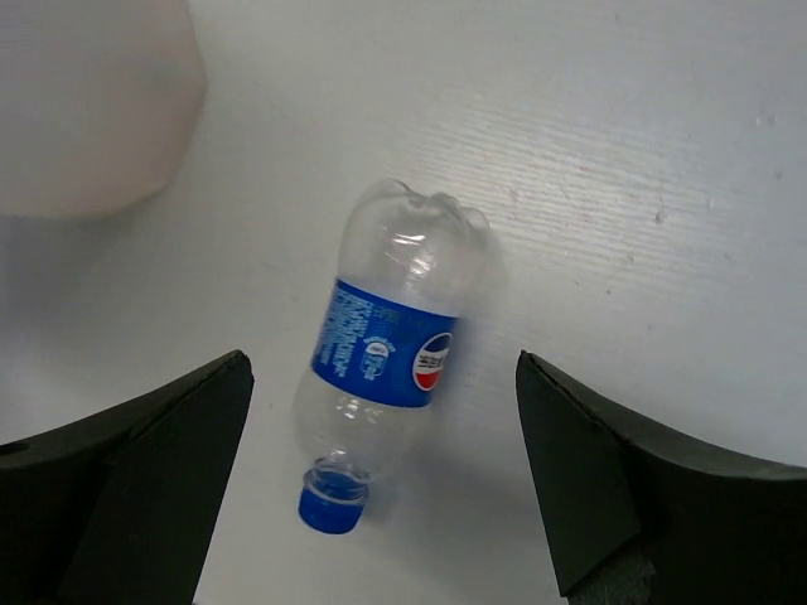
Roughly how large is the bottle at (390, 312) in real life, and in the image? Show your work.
True span ≈ 15.5 cm
Edge pixels: (318, 530), (430, 195)
Apparent span = √((430 − 318)² + (530 − 195)²) = 353 px
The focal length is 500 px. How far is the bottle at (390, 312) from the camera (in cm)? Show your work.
Distance from the camera = focal length × true span ÷ apparent span = 500 × 15.5 ÷ 353 = 22.0 cm
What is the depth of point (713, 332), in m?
0.212
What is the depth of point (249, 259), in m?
0.279
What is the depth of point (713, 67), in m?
0.209
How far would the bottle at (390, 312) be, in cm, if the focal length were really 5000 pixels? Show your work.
Distance from the camera = focal length × true span ÷ apparent span = 5000 × 15.5 ÷ 353 = 219.5 cm
